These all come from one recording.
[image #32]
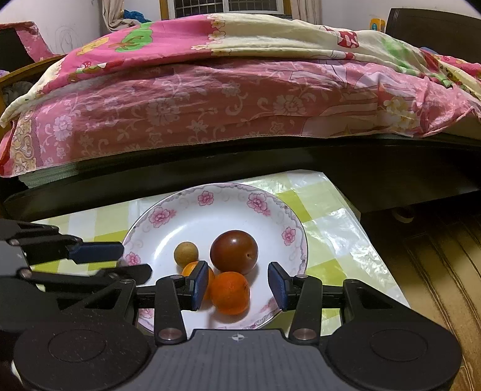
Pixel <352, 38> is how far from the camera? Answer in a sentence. It's 12.1 inches away.
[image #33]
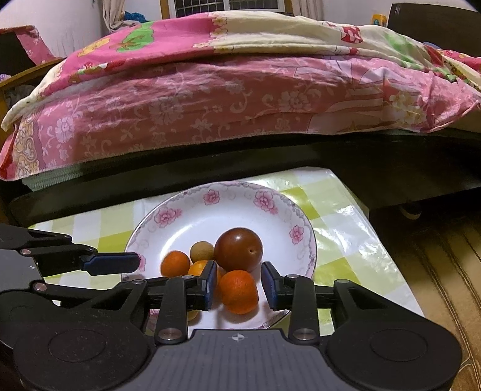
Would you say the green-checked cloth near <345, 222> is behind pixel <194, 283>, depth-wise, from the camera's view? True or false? true
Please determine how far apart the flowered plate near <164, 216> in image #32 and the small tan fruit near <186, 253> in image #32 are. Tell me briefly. About 2.9 inches.
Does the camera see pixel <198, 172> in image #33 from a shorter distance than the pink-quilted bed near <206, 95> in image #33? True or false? false
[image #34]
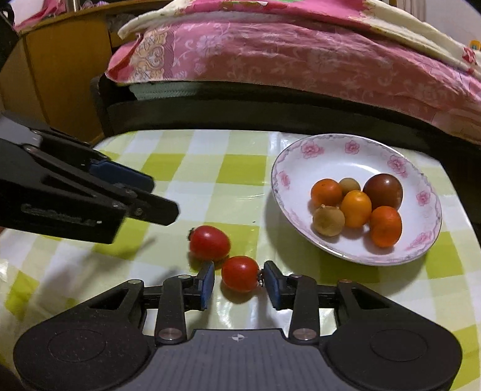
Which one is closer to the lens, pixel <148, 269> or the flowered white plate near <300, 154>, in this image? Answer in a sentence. Pixel <148, 269> sits closer.
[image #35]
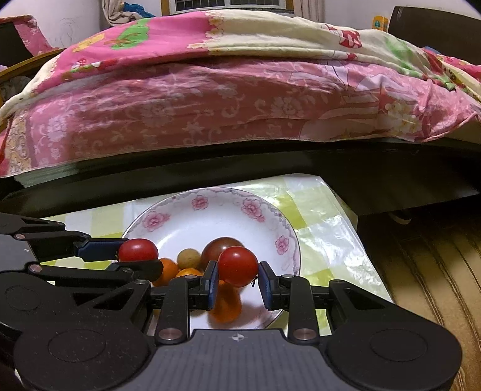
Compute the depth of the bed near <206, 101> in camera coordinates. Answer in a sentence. It's about 10.4 inches away.
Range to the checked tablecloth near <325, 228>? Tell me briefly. 9.8 inches, roughly.
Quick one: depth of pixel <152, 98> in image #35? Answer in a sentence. Pixel <152, 98> in image #35 sits about 10.0 inches away.
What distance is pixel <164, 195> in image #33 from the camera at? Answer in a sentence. It's 12.2 inches away.
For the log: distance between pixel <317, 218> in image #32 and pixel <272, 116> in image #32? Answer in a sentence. That's roughly 5.6 inches.
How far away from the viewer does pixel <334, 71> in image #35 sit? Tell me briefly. 10.6 inches, roughly.
